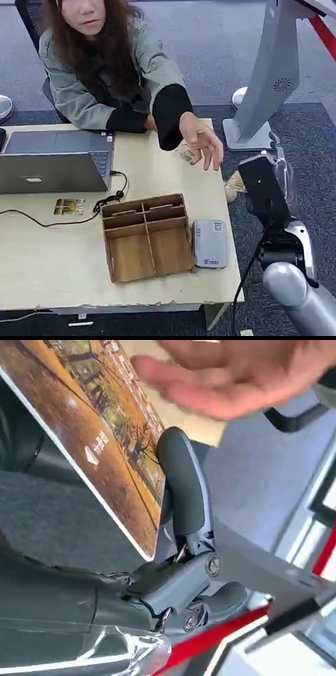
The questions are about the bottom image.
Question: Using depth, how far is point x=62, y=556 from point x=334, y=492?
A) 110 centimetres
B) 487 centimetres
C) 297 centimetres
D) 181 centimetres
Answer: C

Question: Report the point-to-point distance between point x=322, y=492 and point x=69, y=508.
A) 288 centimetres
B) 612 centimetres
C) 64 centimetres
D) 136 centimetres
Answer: A

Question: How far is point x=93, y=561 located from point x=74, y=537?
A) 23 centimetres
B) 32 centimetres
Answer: A

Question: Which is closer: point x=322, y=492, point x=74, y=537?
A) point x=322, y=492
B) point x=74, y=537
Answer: B

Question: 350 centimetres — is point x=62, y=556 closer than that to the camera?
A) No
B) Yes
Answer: B

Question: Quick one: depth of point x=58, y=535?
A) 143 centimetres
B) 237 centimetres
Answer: A

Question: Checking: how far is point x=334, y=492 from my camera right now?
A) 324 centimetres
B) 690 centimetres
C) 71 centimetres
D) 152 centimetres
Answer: A

